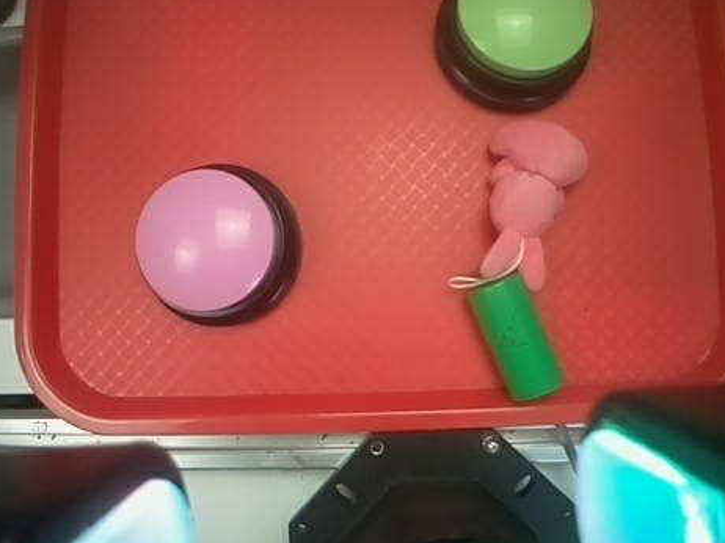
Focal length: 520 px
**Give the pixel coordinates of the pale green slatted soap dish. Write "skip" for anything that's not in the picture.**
skip

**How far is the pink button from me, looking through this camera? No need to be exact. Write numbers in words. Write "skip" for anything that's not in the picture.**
two hundred fifty-seven millimetres

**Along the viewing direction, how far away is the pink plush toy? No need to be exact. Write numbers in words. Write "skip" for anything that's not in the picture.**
two hundred fifty-two millimetres

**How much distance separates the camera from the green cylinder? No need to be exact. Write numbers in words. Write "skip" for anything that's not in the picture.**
two hundred fifty-three millimetres

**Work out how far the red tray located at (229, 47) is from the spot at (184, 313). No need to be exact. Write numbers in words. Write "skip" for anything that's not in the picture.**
one hundred fifty-three millimetres

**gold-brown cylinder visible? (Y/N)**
N

